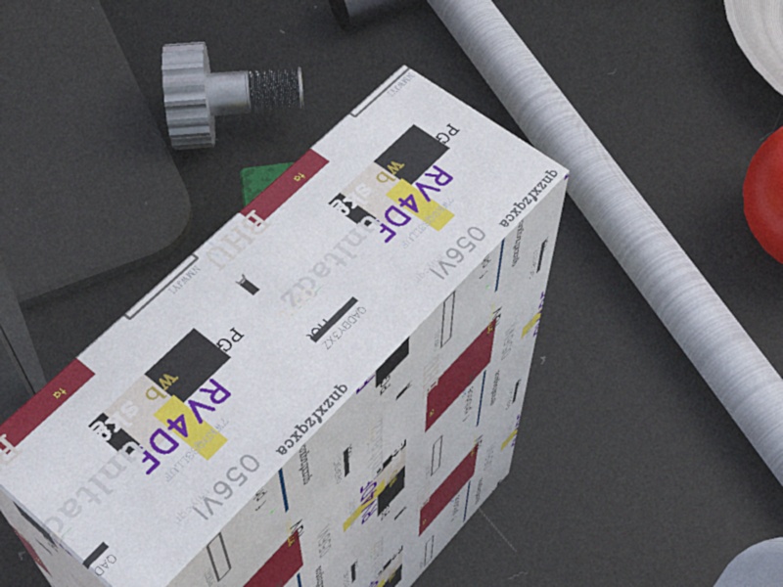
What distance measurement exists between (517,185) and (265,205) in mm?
67

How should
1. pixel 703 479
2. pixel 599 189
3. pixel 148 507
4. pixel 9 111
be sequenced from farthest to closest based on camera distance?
pixel 9 111, pixel 599 189, pixel 703 479, pixel 148 507

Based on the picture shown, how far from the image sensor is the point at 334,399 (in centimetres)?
30.7

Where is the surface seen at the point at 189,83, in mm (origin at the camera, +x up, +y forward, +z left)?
(93, 564, 89)

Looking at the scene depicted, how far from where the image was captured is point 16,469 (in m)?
0.30

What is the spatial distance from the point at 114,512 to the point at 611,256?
329mm

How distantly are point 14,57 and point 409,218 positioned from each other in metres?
0.35

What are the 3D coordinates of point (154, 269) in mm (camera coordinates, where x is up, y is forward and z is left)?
(11, 567, 105)

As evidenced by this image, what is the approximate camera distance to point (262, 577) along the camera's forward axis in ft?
1.10

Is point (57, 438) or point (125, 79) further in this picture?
point (125, 79)

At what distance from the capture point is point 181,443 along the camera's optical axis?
30.1 centimetres

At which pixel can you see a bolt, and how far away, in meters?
(215, 94), 0.579 meters

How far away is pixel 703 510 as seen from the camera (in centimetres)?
50.8

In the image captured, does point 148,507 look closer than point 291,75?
Yes

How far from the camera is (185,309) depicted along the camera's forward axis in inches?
12.61

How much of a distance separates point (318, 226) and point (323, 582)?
0.12 meters

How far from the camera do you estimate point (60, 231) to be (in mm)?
565

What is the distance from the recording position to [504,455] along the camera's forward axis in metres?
0.49
